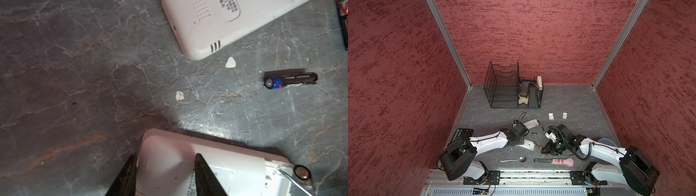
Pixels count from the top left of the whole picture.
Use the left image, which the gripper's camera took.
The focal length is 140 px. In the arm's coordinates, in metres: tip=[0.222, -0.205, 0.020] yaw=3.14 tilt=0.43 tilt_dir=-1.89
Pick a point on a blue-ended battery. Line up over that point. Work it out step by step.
Blue-ended battery: at (290, 82)
Spot straight below the gripper: (164, 163)
Gap right in the picture ≈ 0.102 m
Gap up in the picture ≈ 0.049 m
Picture right, in the arm's axes = (cos(yaw), sin(yaw)) = (cos(3.14), sin(3.14)) = (-1.000, 0.002)
Picture up, in the arm's axes = (-sin(yaw), cos(yaw)) = (-0.002, -1.000)
Move = gap right × picture right + gap up × picture up = 0.102 × (-1.000, 0.002) + 0.049 × (-0.002, -1.000) = (-0.102, -0.049) m
Goal = tip + move = (0.222, -0.205) + (-0.102, -0.049) = (0.120, -0.254) m
Distance to move = √((-0.102)² + (-0.049)²) = 0.113 m
Lined up already (within 0.02 m)? 0.113 ≥ 0.02, so no
